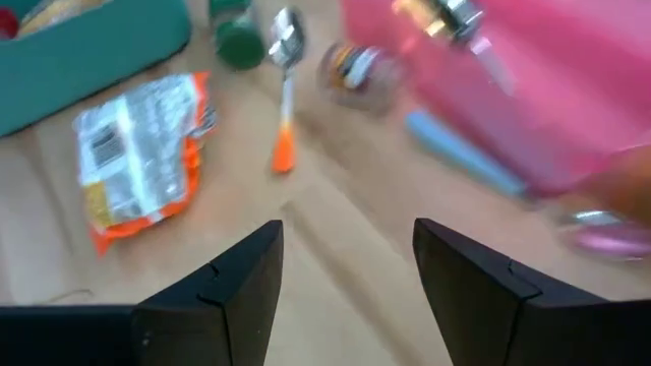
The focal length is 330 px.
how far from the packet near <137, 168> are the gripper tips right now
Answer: About 18.0 cm.
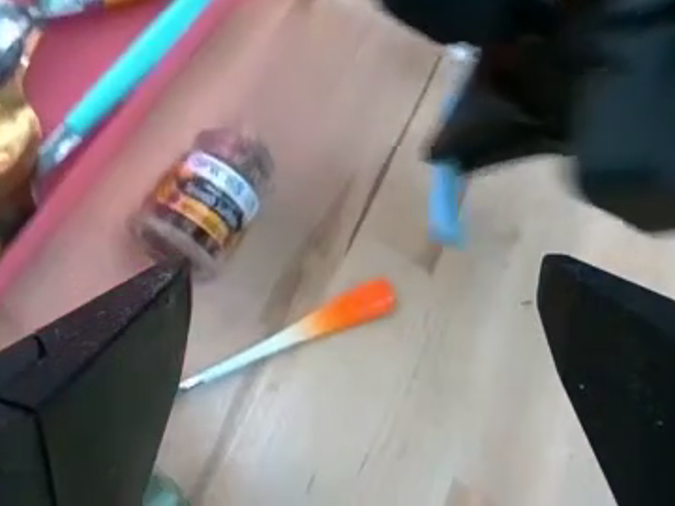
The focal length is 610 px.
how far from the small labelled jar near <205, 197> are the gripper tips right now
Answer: About 12.9 cm.
